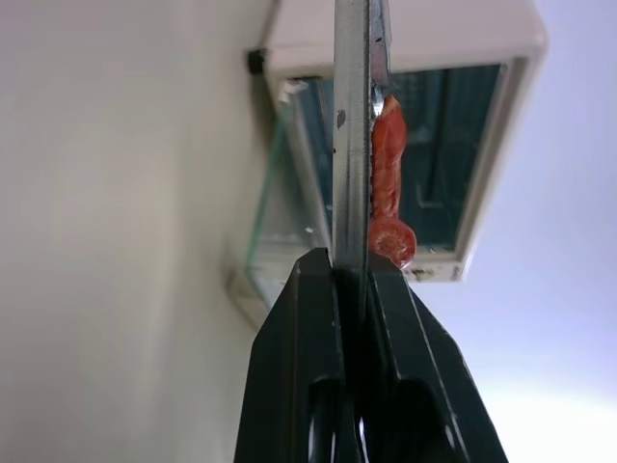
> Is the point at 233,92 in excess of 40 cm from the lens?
no
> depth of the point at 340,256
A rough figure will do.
Depth: 7 cm.
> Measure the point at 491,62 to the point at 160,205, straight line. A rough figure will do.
That's roughly 23 cm.
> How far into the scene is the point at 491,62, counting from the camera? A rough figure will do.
25 cm or so.
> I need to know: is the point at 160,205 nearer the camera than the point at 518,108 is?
yes
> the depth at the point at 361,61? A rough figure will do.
Roughly 7 cm from the viewpoint.
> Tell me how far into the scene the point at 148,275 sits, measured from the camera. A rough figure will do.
I'd say 16 cm.
